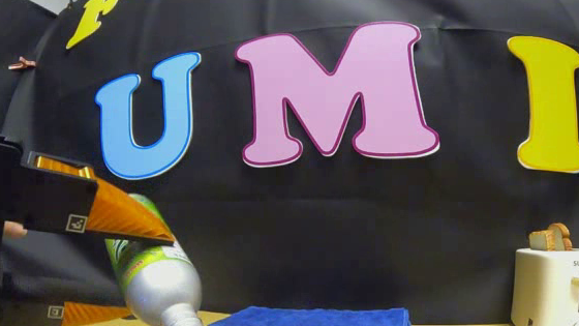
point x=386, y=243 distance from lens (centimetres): 55.1
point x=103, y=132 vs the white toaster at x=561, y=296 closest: white toaster at x=561, y=296
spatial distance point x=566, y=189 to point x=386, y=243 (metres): 0.362
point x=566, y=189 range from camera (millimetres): 435
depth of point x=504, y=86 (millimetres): 484
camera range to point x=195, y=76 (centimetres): 70.4
